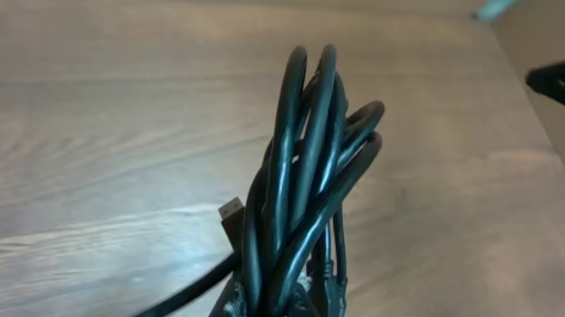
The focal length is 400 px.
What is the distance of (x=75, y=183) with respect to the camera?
19.95 inches

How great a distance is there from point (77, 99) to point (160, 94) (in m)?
0.116

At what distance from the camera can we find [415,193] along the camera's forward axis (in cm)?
73.1

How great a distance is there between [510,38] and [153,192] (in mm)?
986

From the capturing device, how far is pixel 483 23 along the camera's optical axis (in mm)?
1065

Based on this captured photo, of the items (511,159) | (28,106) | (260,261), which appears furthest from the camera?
(511,159)

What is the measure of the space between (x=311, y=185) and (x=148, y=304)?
45.5cm

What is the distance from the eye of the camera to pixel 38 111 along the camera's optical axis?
523 millimetres

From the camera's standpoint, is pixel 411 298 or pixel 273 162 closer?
pixel 273 162

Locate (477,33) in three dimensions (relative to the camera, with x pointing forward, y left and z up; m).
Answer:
(1.034, -0.505, 0.324)

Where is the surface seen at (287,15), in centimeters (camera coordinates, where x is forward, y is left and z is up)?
(78.1, -0.9, 28.2)

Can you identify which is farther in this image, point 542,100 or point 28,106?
point 542,100

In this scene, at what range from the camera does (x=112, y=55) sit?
1.966 ft

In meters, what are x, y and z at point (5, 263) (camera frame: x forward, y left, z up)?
(0.443, 0.318, -0.121)

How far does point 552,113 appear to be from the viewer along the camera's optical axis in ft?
3.173

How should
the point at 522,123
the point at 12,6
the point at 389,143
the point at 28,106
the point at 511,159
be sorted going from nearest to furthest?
the point at 28,106 → the point at 12,6 → the point at 389,143 → the point at 511,159 → the point at 522,123

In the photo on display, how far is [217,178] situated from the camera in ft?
1.931

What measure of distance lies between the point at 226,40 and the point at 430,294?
553 mm

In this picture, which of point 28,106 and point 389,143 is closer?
point 28,106

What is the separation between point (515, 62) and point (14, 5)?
1.100 meters

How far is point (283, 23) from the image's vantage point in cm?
76.9

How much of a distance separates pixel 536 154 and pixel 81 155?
0.951 metres

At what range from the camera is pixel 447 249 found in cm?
71.0
